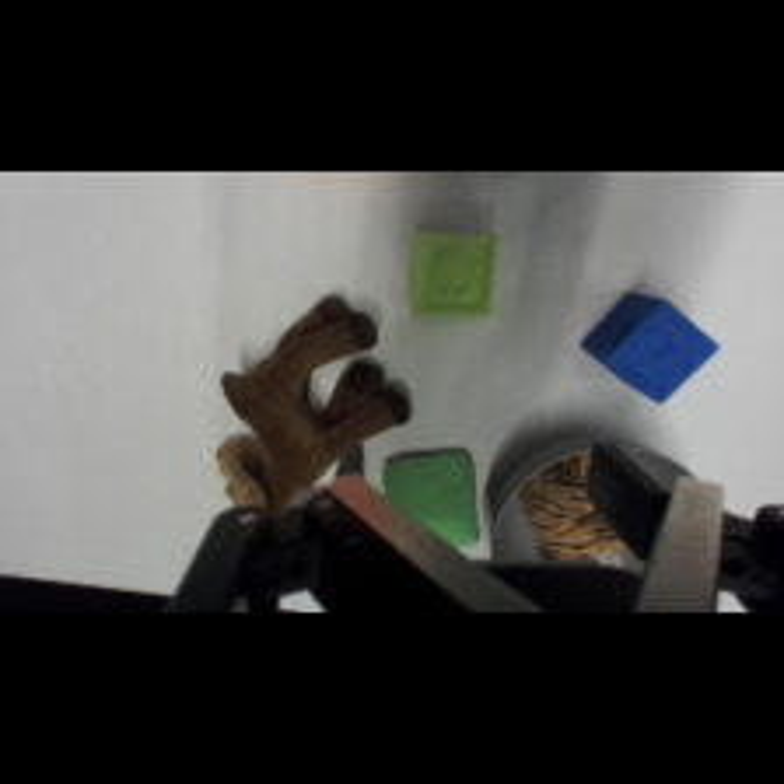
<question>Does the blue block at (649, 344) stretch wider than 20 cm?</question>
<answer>No</answer>
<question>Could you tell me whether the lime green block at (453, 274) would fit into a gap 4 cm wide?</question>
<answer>No</answer>
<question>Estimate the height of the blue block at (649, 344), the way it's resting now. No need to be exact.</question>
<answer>5 cm</answer>
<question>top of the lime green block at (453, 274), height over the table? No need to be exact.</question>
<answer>5 cm</answer>
